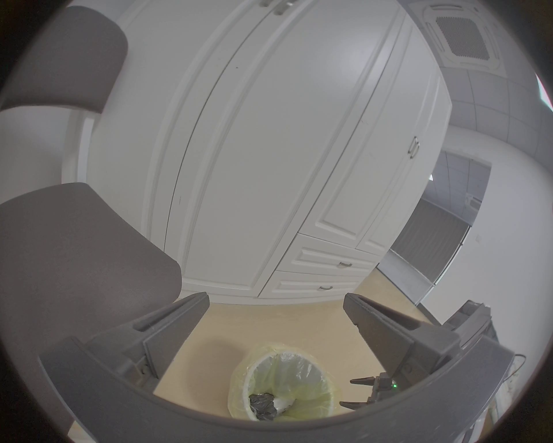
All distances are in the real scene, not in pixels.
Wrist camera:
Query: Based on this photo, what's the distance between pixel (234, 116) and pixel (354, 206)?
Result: They're about 0.52 m apart.
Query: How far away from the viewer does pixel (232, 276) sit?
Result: Roughly 0.53 m.
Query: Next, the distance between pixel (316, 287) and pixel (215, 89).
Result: roughly 0.91 m
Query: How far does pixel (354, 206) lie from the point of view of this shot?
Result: I'd say 0.56 m.
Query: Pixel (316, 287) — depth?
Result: Estimated at 0.77 m.
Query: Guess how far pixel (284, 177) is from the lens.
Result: About 0.41 m.
